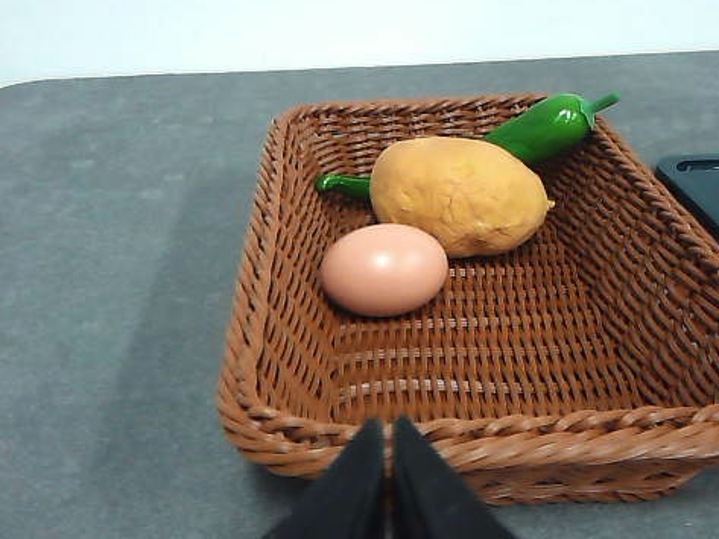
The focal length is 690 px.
Of the glossy green pepper at x=543, y=129 and the smooth pale egg at x=385, y=269, which sits deeper in the scene?
Answer: The glossy green pepper
Calculate the distance from the glossy green pepper at x=543, y=129 to the smooth pale egg at x=385, y=269. Use mm.
Answer: About 145 mm
Which object has the greater depth, the spot at x=359, y=50 or the lumpy orange-tan fruit at x=459, y=192?
Answer: The spot at x=359, y=50
Is the spot at x=695, y=148 nearer to the camera than the spot at x=424, y=160, or the other way round?
Answer: The spot at x=424, y=160
Which is the far one, the spot at x=450, y=17 or the spot at x=526, y=120?
Answer: The spot at x=450, y=17
Out of the spot at x=14, y=141 and the spot at x=289, y=167, which is closer in?
Answer: The spot at x=289, y=167
